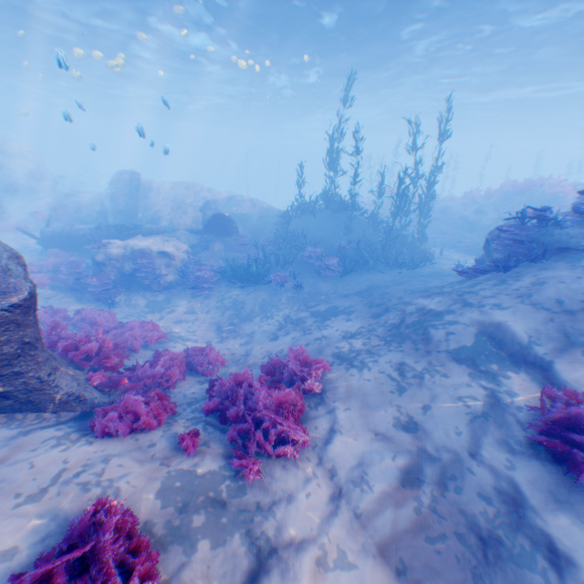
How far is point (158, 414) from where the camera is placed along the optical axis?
4875mm

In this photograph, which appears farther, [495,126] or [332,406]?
[495,126]

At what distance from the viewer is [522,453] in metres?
3.94

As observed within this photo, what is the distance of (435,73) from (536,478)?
30900mm

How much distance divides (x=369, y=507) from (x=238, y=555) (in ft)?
5.73

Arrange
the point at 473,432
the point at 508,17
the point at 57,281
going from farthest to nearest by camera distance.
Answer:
the point at 508,17, the point at 57,281, the point at 473,432

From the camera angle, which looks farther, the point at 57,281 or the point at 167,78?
the point at 167,78

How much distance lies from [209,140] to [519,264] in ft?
276

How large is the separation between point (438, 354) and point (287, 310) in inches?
246

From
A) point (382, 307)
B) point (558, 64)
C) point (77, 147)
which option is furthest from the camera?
point (77, 147)

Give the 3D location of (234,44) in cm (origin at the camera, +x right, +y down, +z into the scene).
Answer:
(-410, -1783, 2102)

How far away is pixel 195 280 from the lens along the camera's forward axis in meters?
13.0

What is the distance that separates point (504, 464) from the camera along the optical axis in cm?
386

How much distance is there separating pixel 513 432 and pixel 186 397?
18.6 feet

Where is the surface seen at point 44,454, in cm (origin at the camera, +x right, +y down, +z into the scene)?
(-319, 210, 377)

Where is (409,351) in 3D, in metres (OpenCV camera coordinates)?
(2.57, 1.31, 6.41)

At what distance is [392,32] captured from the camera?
60.2 feet

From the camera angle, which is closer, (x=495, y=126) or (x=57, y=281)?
(x=57, y=281)

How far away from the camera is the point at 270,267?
48.7ft

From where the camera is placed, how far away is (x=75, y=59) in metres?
25.4

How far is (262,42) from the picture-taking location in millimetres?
20547

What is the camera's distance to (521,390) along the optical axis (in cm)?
479

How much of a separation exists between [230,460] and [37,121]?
64.5 metres
